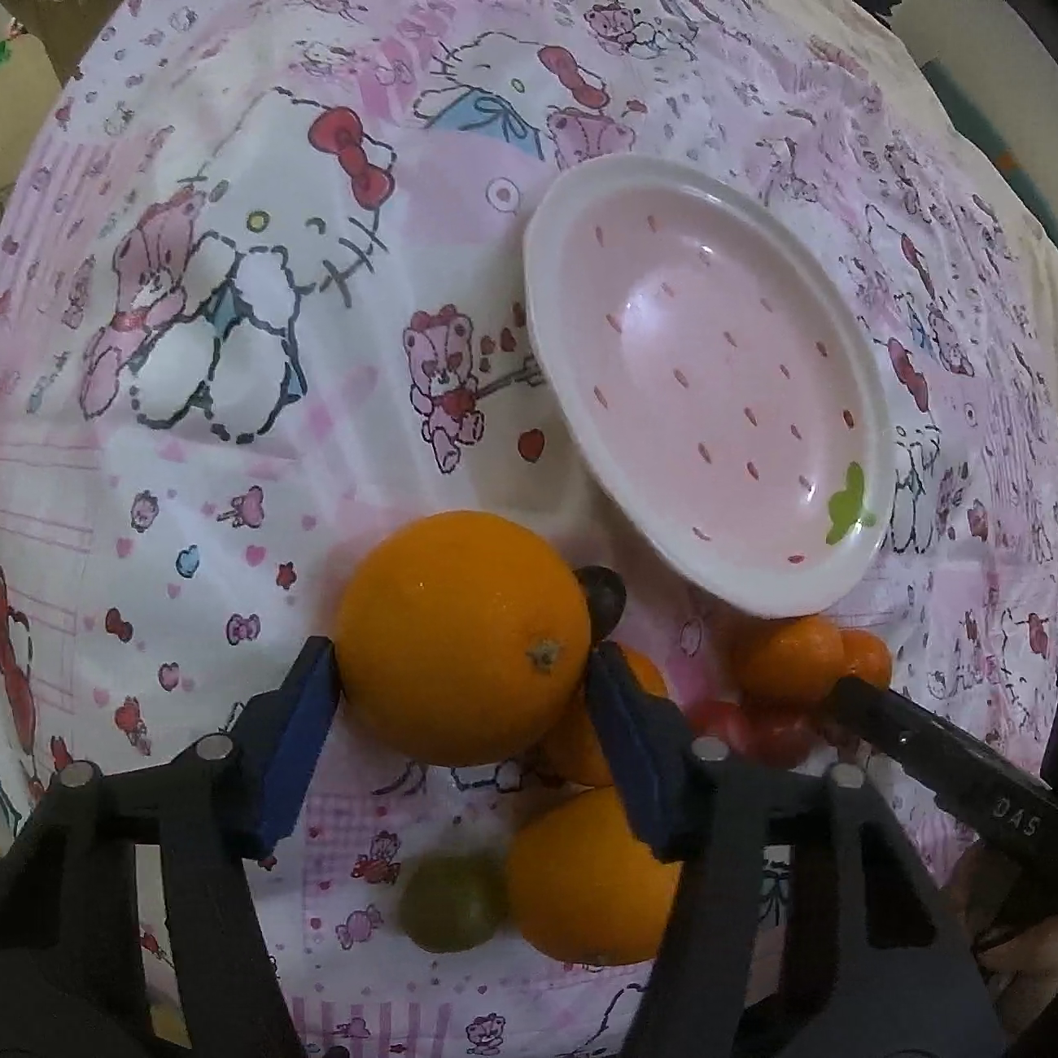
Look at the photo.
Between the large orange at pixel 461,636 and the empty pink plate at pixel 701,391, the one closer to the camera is the large orange.
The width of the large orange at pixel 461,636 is 5.7 centimetres.
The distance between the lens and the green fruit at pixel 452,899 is 11.0 centimetres.
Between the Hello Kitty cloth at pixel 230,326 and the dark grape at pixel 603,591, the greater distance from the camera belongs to the dark grape.
